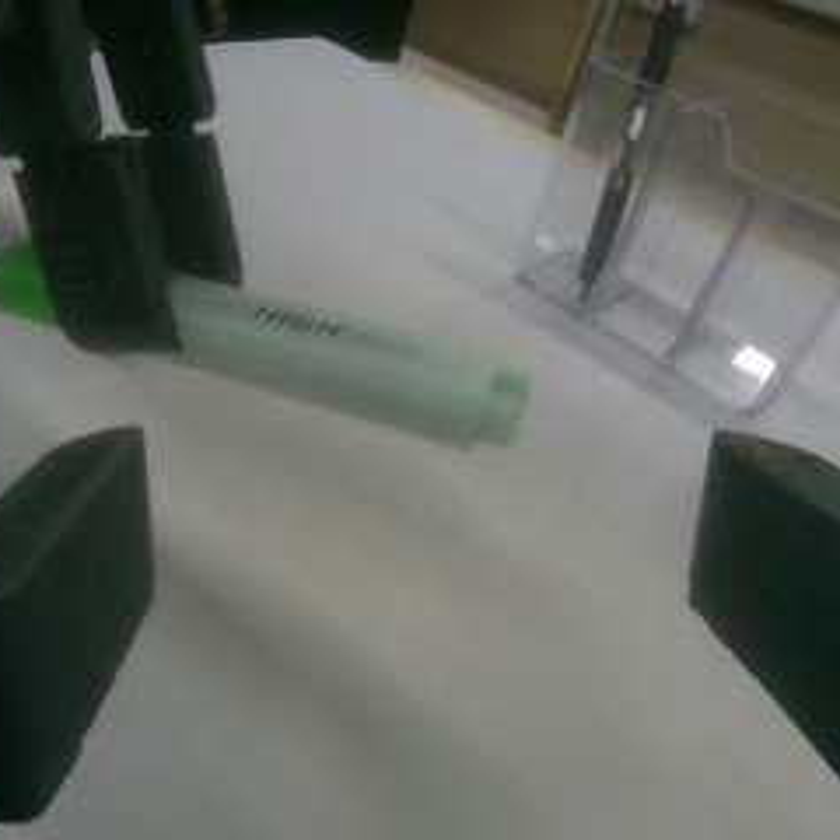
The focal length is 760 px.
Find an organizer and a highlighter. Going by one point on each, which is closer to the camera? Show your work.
Organizer: at (747, 225), depth ≈ 28.6 cm
Highlighter: at (348, 358), depth ≈ 15.4 cm
Depths: 15.4 < 28.6
Closer to the camera: highlighter
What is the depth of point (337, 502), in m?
0.23
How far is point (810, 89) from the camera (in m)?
1.47
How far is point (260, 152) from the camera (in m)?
0.42
